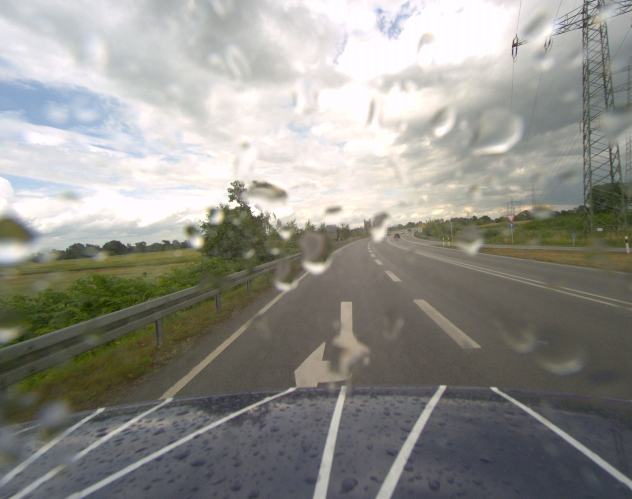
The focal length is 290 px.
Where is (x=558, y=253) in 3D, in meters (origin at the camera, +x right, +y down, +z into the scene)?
(17.72, 0.30, 19.67)

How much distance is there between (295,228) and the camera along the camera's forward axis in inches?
1592

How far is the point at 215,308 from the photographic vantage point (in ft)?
21.5

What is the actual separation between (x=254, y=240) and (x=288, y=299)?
13124 mm

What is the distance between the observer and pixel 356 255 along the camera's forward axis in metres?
23.9

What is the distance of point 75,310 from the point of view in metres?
7.64

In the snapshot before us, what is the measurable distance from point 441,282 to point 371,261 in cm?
882

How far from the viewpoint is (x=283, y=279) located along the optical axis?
39.7 ft

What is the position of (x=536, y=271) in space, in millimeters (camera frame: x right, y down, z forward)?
(9212, 929, 11362)

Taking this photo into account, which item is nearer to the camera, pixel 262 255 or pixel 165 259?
pixel 262 255

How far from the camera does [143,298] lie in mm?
8982

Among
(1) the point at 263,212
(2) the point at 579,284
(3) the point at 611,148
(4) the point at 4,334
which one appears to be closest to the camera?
(4) the point at 4,334

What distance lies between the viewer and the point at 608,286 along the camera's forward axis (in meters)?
7.73

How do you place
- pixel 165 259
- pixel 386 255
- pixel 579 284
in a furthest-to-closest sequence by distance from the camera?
pixel 165 259 > pixel 386 255 > pixel 579 284

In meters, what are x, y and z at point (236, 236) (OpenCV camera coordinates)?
(-5.25, -0.90, 20.03)

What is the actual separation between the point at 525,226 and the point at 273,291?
78832 mm

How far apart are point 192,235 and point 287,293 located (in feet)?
47.1

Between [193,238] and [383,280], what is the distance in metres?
15.3

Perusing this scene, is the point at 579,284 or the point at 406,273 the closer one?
the point at 579,284

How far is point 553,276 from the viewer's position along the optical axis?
1002 centimetres

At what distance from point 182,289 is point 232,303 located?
125 inches

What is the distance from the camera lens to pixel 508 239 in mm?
37556

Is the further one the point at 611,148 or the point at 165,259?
the point at 165,259
